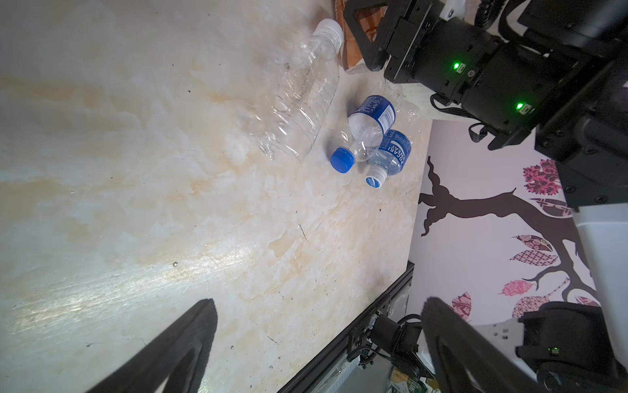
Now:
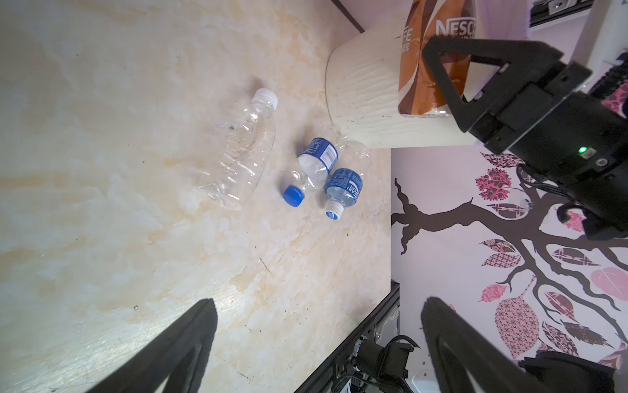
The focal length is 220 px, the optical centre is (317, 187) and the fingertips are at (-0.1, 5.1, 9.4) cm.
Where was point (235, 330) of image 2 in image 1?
[269, 296]
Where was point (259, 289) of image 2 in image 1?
[295, 256]
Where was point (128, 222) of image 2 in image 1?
[170, 165]
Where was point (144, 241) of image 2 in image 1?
[186, 190]
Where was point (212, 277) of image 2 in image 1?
[253, 239]
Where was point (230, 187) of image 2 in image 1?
[280, 139]
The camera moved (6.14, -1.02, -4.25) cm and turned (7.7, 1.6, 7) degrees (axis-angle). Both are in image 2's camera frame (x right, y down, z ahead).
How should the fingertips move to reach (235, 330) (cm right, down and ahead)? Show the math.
In image 1: (269, 296)
Lens distortion: small
Corrected for the turn = (269, 296) rotated by (-7.7, -1.6, -7) degrees = (275, 343)
Shift in x = 275 - 235 = 40 px
Pixels from centre = 275 - 317 = -42 px
Depth = (focal length * move right - pixels from centre * move ahead) / shift = (220 * 6.14 - (-42) * (-4.25)) / 40 = (1350.8 - 178.5) / 40 = 1172.3 / 40 = 29.3 cm
Right of the camera ~ -11.0 cm
Down from the camera ~ 18.0 cm
From the fingertips = (right, down, depth) - fingertips = (-11.0, 18.0, 29.3) - (-0.1, 5.1, 9.4) = (-10.9, 12.9, 19.9) cm
Would the fingertips close on that exact spot? no
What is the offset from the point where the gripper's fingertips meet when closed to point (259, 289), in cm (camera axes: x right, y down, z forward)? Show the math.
In image 1: (295, 256)
Lens distortion: small
Corrected for the turn = (295, 256) rotated by (-7.7, -1.6, -7) degrees = (298, 293)
Shift in x = 298 - 259 = 39 px
Pixels from centre = 298 - 317 = -19 px
Depth = (focal length * move right - pixels from centre * move ahead) / shift = (220 * 6.14 - (-19) * (-4.25)) / 39 = (1350.8 - 80.75) / 39 = 1270.05 / 39 = 32.6 cm
Right of the camera ~ -8.6 cm
Down from the camera ~ 14.2 cm
From the fingertips = (right, down, depth) - fingertips = (-8.6, 14.2, 32.6) - (-0.1, 5.1, 9.4) = (-8.5, 9.1, 23.2) cm
Would the fingertips close on that exact spot? no
